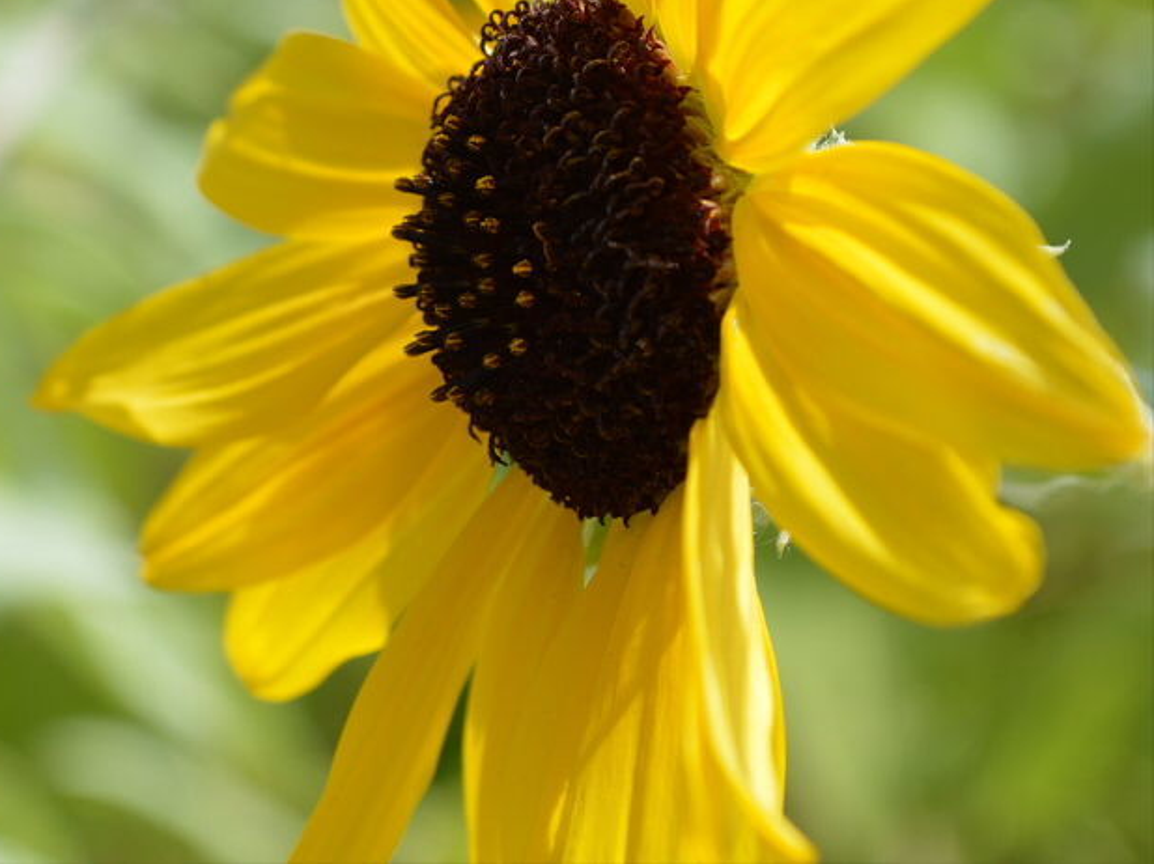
closer to camera (the flower disc florets at x=572, y=250 vs the sunflower petal at x=732, y=659): the sunflower petal
